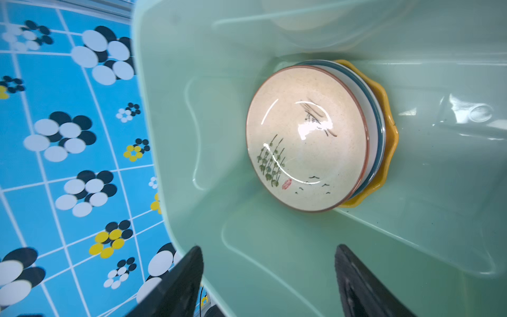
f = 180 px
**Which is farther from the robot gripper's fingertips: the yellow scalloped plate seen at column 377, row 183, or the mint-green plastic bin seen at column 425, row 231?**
mint-green plastic bin

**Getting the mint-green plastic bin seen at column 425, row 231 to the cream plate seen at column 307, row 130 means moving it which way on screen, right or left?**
left

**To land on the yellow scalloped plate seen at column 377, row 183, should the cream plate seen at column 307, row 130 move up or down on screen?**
down

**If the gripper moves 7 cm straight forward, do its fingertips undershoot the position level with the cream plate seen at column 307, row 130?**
Yep

